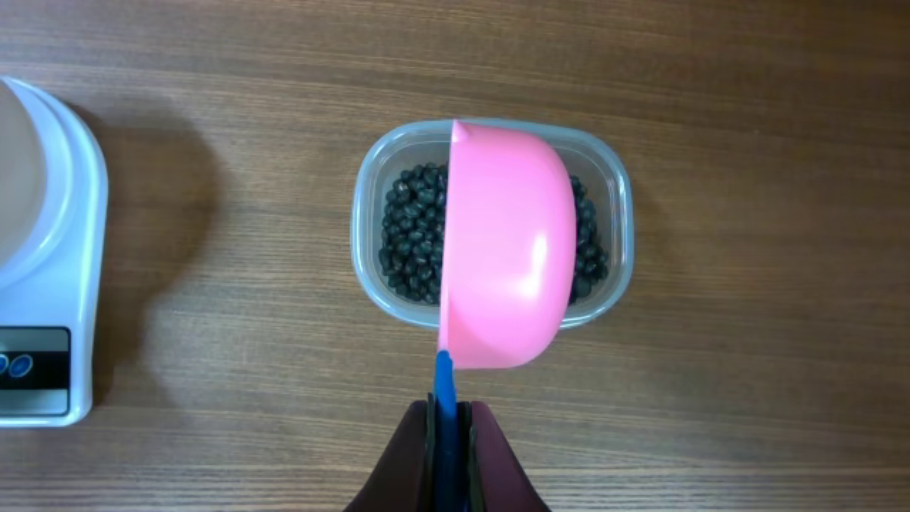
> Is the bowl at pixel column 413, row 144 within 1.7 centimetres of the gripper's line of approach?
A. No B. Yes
A
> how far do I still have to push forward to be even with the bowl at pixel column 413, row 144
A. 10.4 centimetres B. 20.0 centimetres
B
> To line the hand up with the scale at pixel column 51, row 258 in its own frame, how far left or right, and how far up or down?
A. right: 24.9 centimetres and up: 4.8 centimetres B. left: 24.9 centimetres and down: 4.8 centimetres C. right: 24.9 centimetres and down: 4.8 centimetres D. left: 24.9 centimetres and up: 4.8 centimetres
B
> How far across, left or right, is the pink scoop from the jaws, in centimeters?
Right: 1.4 centimetres.
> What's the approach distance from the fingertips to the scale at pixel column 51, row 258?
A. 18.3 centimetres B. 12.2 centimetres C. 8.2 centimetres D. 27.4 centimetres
A
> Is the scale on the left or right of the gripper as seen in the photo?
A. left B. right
A
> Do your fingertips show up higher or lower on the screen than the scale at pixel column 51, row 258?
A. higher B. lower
B
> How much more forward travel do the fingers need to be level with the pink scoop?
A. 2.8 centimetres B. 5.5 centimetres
A
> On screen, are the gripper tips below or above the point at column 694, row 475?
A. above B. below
A
